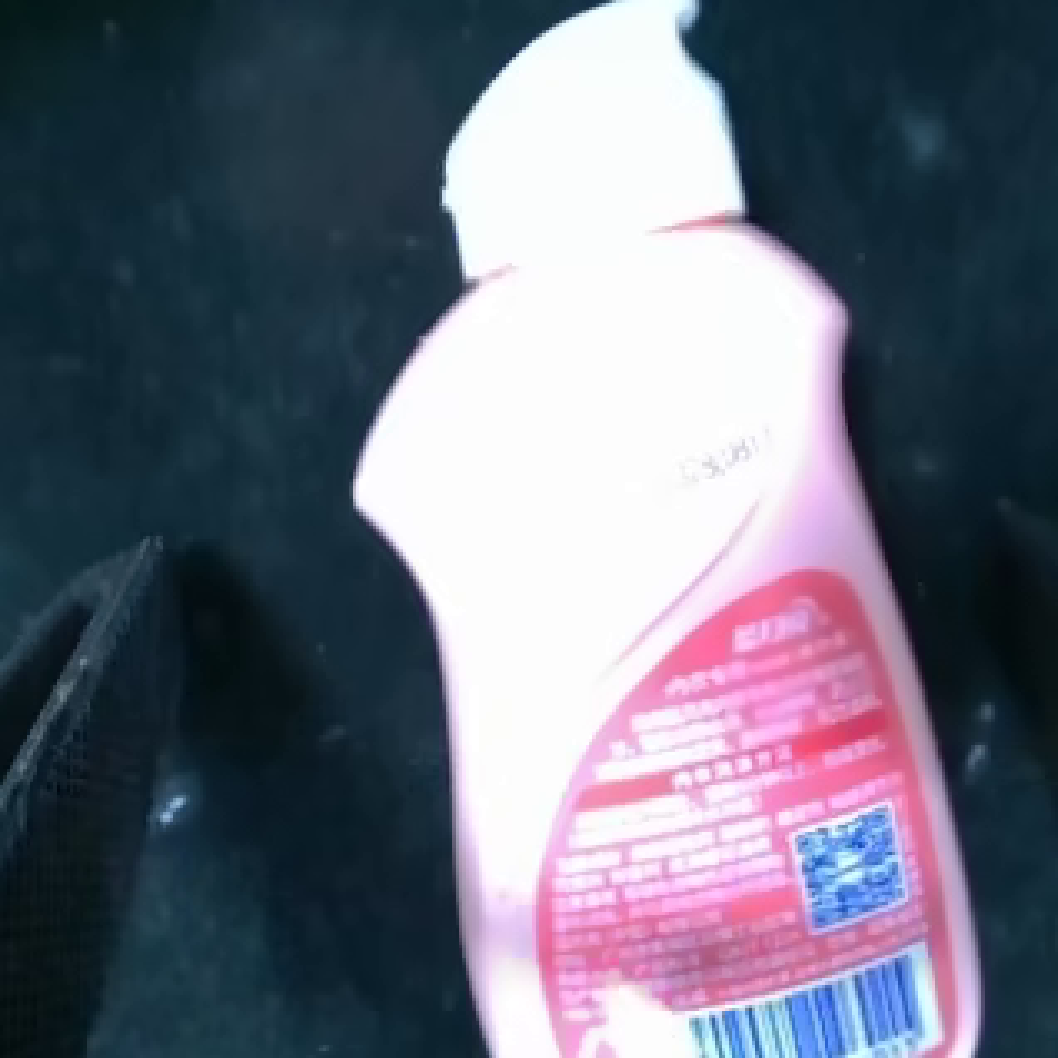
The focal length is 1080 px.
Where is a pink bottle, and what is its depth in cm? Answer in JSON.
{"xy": [716, 899], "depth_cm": 10.5}
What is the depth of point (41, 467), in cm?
12.5
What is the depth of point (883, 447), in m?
0.130
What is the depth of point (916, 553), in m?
0.130
